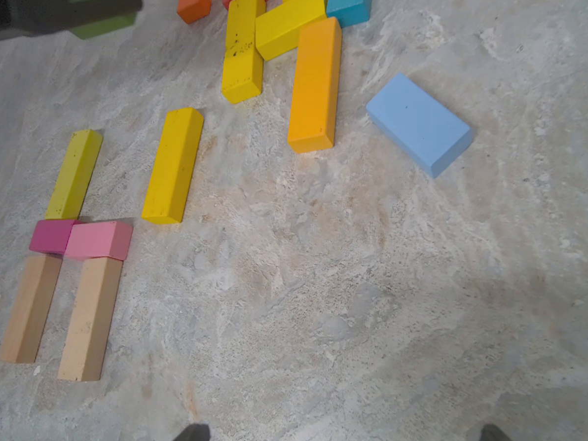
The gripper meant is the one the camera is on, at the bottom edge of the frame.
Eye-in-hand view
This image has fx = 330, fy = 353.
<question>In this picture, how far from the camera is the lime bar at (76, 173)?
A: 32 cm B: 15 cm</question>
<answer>A</answer>
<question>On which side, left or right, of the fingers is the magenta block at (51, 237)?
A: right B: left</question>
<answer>B</answer>
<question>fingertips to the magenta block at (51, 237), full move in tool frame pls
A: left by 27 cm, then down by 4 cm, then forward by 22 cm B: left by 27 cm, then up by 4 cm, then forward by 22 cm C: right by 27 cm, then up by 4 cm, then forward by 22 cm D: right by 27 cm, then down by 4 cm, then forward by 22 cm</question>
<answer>A</answer>
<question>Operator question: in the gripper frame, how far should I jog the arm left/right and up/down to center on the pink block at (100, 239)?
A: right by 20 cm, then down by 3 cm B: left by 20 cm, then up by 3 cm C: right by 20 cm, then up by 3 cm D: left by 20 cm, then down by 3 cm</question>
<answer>D</answer>
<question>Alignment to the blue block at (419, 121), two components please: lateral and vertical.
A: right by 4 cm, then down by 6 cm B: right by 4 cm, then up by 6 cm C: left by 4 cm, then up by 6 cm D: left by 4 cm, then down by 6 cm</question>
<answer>B</answer>
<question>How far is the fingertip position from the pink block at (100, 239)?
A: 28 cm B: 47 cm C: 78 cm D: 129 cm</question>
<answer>A</answer>
